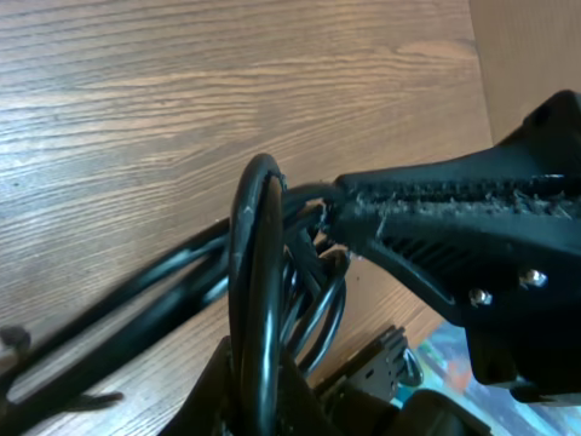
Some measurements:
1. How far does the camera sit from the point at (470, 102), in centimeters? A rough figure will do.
72
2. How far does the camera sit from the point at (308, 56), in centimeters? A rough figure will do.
46
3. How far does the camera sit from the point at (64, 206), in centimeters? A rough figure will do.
29
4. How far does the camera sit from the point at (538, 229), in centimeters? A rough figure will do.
11
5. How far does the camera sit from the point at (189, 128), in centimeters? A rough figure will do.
36
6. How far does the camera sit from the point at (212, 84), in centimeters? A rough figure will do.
38
